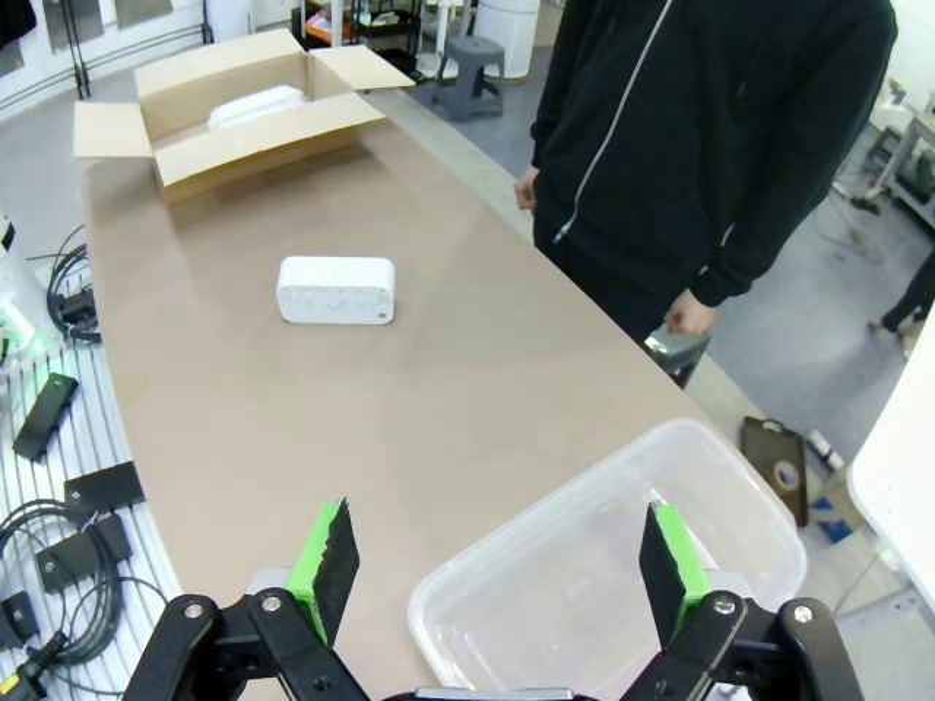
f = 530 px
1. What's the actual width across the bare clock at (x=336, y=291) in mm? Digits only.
78
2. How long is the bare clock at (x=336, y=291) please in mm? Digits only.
136
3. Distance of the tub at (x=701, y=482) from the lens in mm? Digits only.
487
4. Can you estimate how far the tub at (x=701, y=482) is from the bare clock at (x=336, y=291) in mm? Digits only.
441
